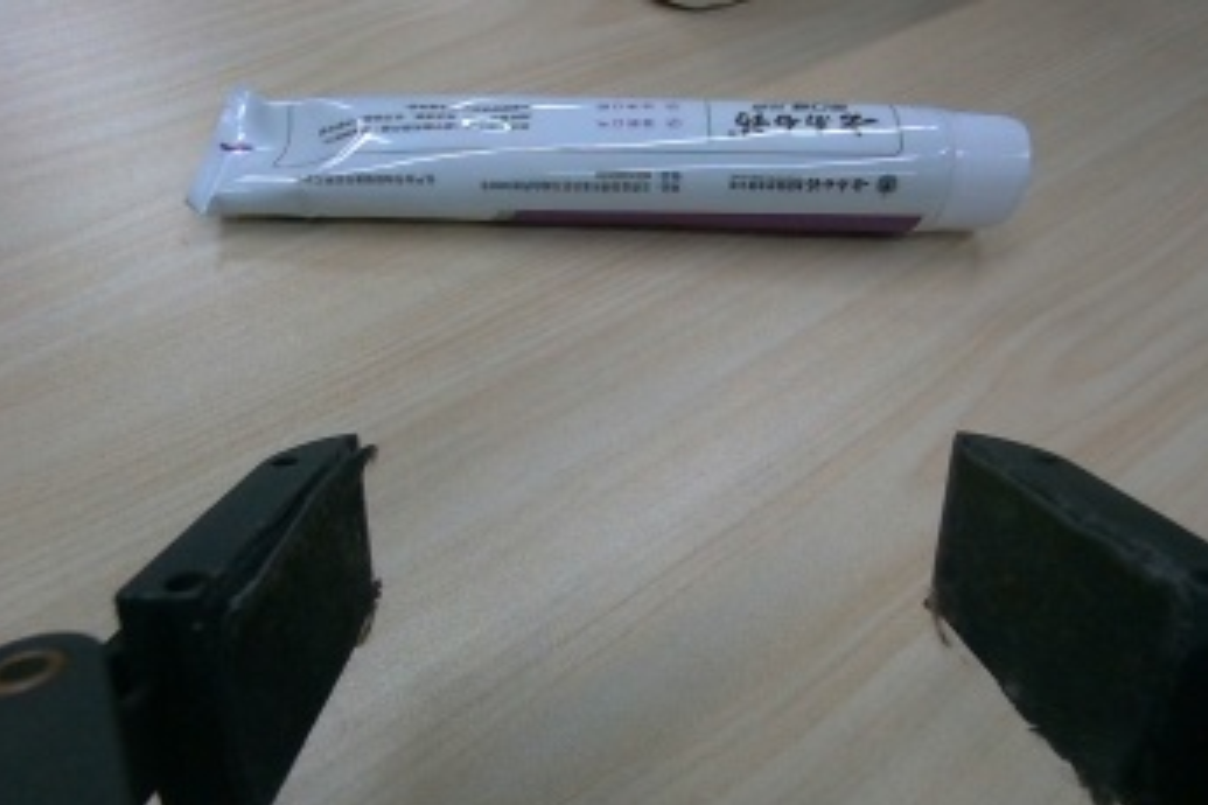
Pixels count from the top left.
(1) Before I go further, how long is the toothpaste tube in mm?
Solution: roughly 201 mm
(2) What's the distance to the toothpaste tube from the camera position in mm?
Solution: roughly 177 mm
